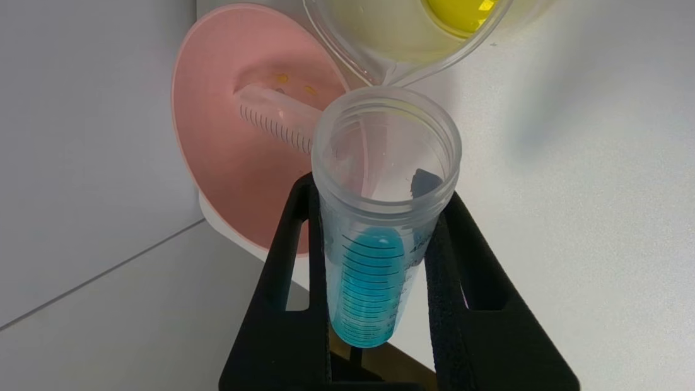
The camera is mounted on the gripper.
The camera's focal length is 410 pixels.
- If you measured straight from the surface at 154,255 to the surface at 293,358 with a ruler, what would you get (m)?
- 0.379 m
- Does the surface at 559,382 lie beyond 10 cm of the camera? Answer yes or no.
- no
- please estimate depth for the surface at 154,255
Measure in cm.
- 40.1 cm
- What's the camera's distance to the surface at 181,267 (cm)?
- 44.5 cm
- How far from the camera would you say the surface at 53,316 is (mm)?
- 327 mm
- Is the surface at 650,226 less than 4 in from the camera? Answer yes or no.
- no
